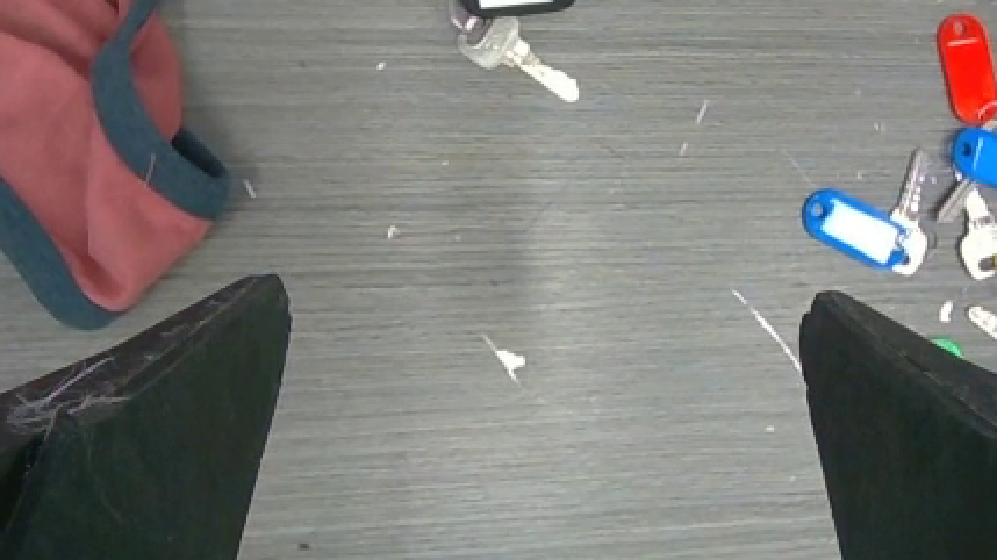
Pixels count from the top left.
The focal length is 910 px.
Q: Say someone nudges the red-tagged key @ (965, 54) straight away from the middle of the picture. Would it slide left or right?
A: right
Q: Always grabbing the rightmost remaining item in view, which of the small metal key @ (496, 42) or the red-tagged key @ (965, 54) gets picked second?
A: the small metal key
